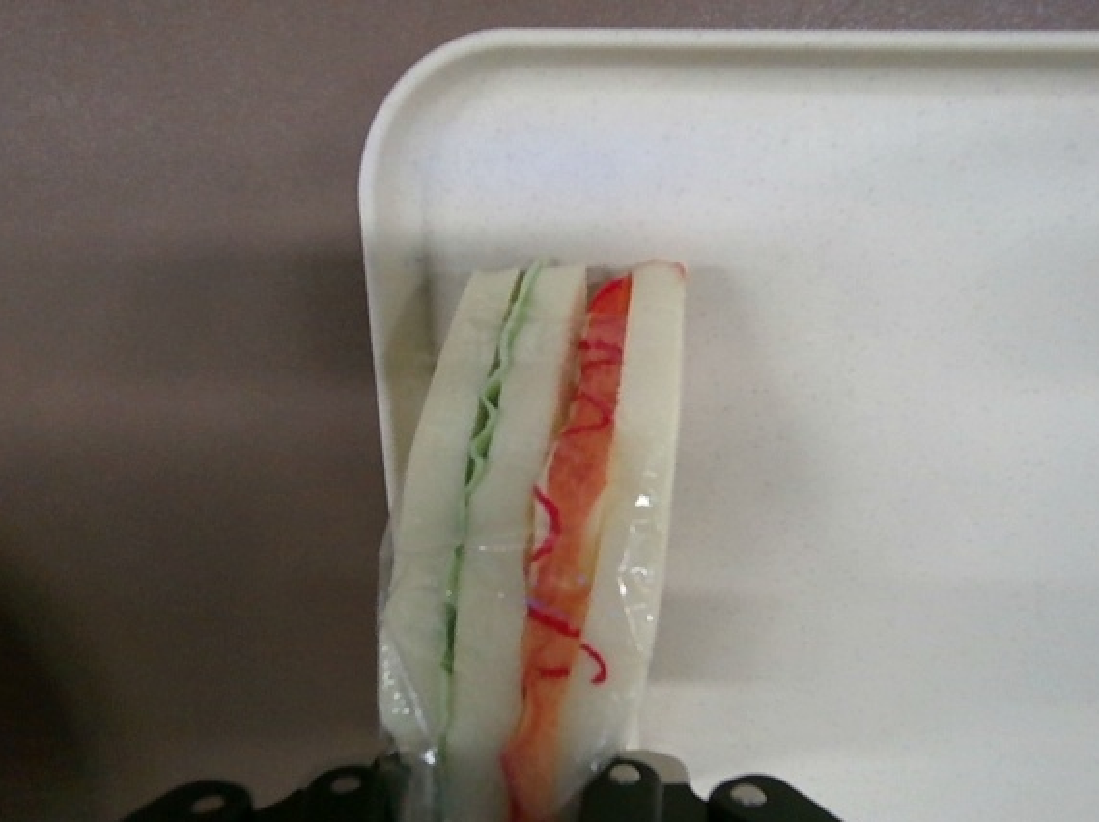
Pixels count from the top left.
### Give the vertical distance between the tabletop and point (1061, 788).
0 mm

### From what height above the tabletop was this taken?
181 mm

